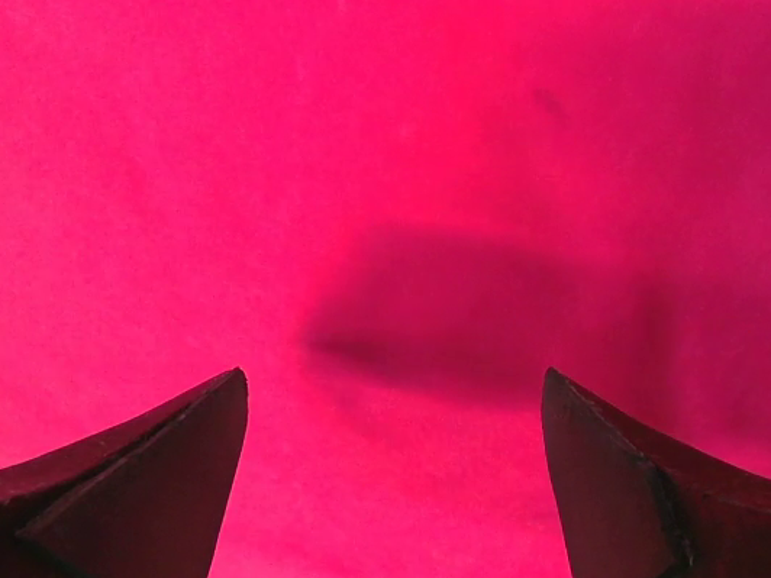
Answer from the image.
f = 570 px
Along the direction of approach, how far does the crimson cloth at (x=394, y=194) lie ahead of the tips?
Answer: Something like 3.7 centimetres.
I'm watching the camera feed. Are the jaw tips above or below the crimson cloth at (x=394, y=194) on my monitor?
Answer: In the image, the jaw tips are below the crimson cloth at (x=394, y=194).
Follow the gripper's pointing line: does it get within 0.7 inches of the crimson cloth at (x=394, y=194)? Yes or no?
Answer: No
